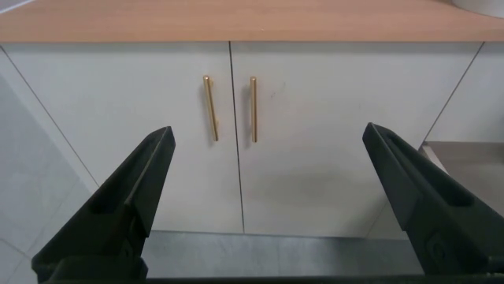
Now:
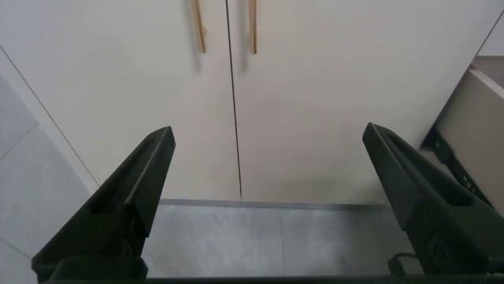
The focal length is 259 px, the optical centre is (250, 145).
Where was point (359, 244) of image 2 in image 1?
[344, 269]
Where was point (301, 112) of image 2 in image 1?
[292, 174]
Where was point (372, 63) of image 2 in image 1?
[346, 145]
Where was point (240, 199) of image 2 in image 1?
[242, 231]
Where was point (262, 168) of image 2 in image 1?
[261, 210]
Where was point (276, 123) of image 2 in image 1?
[273, 181]
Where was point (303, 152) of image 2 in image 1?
[295, 200]
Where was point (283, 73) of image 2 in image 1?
[277, 150]
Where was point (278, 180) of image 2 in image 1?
[274, 218]
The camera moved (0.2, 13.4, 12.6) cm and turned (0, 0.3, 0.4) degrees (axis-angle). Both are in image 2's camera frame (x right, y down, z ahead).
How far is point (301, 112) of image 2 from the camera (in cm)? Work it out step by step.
Same point in image 1: (292, 174)
Lens distortion: small
Without the rotation = (292, 174) rotated by (0, -0.3, -0.4) degrees = (291, 174)
Parallax in y = 174 - 112 = 62 px
Pixels from centre = 174 - 145 = 29 px
Depth = (focal length · move down - pixels from centre · move ahead) / parallax = (259 · 13.4 - 29 · 12.6) / 62 = (3470.6 - 365.4) / 62 = 3105.2 / 62 = 50.1 cm
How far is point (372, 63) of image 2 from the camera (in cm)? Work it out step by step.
Same point in image 1: (346, 145)
Lens distortion: small
Without the rotation = (346, 145) rotated by (0, -0.3, -0.4) degrees = (344, 144)
Parallax in y = 144 - 63 = 81 px
Pixels from centre = 144 - 145 = -1 px
Depth = (focal length · move down - pixels from centre · move ahead) / parallax = (259 · 13.4 - (-1) · 12.6) / 81 = (3470.6 - (-12.6)) / 81 = 3483.2 / 81 = 43.0 cm
